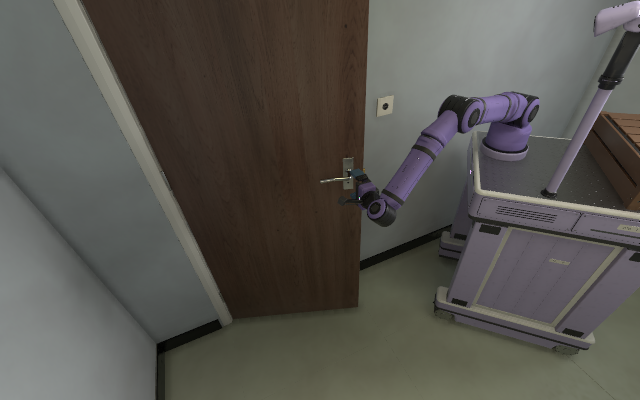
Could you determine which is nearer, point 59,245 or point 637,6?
point 637,6

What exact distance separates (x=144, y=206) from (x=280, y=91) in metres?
0.709

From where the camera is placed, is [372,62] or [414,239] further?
[414,239]

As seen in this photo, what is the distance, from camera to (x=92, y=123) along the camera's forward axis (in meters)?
0.917

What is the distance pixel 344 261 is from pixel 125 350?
1068 mm

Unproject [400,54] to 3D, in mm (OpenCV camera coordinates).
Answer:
(344, -622, 1224)

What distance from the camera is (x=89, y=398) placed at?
0.944 m

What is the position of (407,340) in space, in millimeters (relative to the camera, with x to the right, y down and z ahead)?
(494, 792, 1615)

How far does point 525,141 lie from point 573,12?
89.2 cm

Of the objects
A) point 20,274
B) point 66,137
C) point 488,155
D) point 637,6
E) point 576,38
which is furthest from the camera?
point 576,38

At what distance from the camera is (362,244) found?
1867 mm

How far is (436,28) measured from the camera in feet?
4.020

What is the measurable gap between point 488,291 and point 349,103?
3.867 ft

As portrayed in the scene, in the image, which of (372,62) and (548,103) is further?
(548,103)

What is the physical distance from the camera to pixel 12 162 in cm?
88.9

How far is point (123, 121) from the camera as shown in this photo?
37.34 inches

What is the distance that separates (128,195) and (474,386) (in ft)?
5.894

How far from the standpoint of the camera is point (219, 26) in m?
0.826

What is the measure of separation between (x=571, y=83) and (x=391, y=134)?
135.8 centimetres

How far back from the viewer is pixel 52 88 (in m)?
0.832

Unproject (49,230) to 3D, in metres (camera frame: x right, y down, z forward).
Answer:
(-0.957, 0.108, 1.014)

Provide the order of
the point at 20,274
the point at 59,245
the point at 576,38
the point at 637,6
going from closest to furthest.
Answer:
1. the point at 637,6
2. the point at 20,274
3. the point at 59,245
4. the point at 576,38

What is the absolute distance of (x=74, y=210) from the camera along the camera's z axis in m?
1.039
